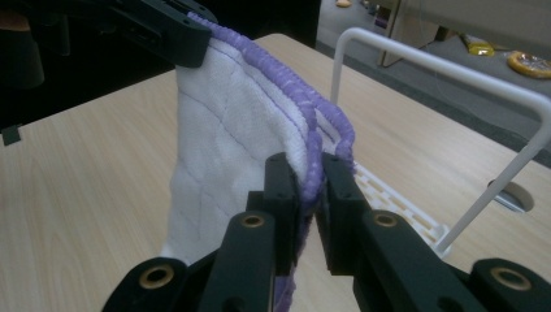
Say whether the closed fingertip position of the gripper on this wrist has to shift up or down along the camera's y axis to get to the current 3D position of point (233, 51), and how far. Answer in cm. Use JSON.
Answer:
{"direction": "up", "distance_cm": 5.2}

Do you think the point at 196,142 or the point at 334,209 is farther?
the point at 196,142

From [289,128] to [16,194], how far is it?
16.45 inches

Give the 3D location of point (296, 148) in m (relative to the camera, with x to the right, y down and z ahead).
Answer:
(0.007, -0.002, 0.095)

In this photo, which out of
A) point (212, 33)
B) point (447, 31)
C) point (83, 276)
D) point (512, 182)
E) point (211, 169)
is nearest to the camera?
point (212, 33)

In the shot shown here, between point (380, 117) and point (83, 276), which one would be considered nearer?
point (83, 276)

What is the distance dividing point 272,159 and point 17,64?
218mm

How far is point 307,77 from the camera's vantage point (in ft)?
1.731

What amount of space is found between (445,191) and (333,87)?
0.214 meters

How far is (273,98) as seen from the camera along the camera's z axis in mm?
108

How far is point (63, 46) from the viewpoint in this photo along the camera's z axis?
0.147m

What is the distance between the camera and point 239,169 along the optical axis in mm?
135

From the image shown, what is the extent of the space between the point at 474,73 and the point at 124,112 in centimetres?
46.9

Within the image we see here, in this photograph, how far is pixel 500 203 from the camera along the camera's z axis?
13.64 inches

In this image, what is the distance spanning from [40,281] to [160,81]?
357mm

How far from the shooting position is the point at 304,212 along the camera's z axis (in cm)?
8.7

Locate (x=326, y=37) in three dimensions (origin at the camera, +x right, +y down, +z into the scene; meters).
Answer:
(0.375, -0.858, 2.034)

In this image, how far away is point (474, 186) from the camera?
1.163 ft

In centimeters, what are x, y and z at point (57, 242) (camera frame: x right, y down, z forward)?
(-23.8, 9.5, 30.7)

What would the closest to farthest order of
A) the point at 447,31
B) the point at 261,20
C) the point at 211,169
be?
the point at 211,169 < the point at 261,20 < the point at 447,31

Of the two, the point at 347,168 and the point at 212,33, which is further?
the point at 212,33

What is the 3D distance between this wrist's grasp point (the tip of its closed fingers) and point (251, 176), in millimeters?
26

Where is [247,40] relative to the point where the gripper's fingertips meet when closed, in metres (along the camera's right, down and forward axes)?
(-0.020, -0.055, 0.008)

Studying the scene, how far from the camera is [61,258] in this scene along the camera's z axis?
295 millimetres

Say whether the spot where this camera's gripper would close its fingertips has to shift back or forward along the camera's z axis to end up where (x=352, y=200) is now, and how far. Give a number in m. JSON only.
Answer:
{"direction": "back", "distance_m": 0.040}

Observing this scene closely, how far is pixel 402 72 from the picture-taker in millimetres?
1689
